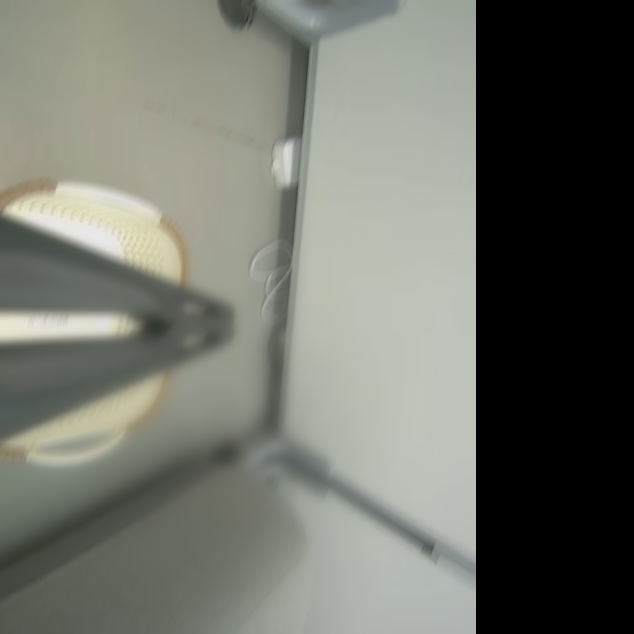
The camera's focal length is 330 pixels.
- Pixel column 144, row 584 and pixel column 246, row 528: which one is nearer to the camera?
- pixel column 144, row 584
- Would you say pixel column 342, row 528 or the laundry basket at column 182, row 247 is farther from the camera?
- pixel column 342, row 528
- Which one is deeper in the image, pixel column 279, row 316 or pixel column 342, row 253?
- pixel column 279, row 316
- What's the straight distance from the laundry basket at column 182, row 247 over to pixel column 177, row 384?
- 34.5 centimetres
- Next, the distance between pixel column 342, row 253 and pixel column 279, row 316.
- 26.2 centimetres
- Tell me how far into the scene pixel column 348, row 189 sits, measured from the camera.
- 64.5 centimetres
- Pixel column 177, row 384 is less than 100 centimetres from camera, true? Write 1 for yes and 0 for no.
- 1
